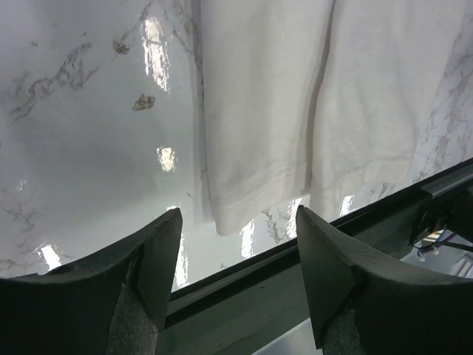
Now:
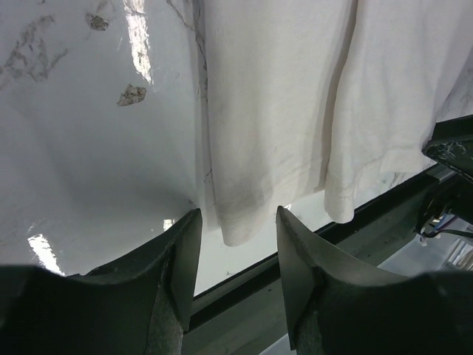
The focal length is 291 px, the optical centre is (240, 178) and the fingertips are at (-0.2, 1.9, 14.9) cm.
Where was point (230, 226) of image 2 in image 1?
[222, 217]
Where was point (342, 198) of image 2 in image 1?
[323, 198]
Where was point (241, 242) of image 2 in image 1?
[231, 232]
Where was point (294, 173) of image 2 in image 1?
[280, 175]
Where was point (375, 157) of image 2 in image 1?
[358, 166]
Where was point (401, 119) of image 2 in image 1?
[382, 133]
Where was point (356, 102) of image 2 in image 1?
[334, 115]
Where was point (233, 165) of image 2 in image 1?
[226, 163]
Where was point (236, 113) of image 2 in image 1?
[228, 119]
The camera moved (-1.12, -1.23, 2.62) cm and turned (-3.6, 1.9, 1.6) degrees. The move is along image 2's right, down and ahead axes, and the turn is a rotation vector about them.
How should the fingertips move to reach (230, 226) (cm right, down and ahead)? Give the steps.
Match in image 1: (222, 217)
Lens distortion: small
With the camera's turn undone = (222, 217) rotated by (3.6, -1.9, -1.6) degrees = (213, 199)
Shift in y = 199 - 226 = -27 px
Pixels from centre = 199 - 178 = 21 px
Depth = (focal length * move down - pixels from centre * move ahead) / shift = (291 * (-1.23) - 21 * 2.62) / (-27) = (-357.93 - 55.02) / (-27) = -412.95 / (-27) = 15.3 cm
Right of the camera = (x - centre x) * depth / focal length = (230 - 240) * 15.3 / 291 = -0.5 cm
Down from the camera = (y - centre y) * depth / focal length = (226 - 178) * 15.3 / 291 = 2.5 cm
From the fingertips = (right, down, depth) - fingertips = (-0.5, 2.5, 15.3) - (-0.2, 1.9, 14.9) = (-0.3, 0.6, 0.4) cm
If I closed now, would that point be between the fingertips? yes
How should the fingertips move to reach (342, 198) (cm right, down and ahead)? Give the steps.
Match in image 1: (323, 198)
Lens distortion: small
With the camera's turn undone = (323, 198) rotated by (3.6, -1.9, -1.6) degrees = (313, 177)
Shift in x = 313 - 342 = -29 px
Pixels from centre = 313 - 240 = 73 px
Depth = (focal length * move right - pixels from centre * move ahead) / shift = (291 * (-1.12) - 73 * 2.62) / (-29) = (-325.92 - 191.26) / (-29) = -517.18 / (-29) = 17.8 cm
Right of the camera = (x - centre x) * depth / focal length = (342 - 240) * 17.8 / 291 = 6.2 cm
Down from the camera = (y - centre y) * depth / focal length = (198 - 178) * 17.8 / 291 = 1.2 cm
From the fingertips = (right, down, depth) - fingertips = (6.2, 1.2, 17.8) - (-0.2, 1.9, 14.9) = (6.4, -0.7, 2.9) cm
If I closed now, would that point be between the fingertips? no
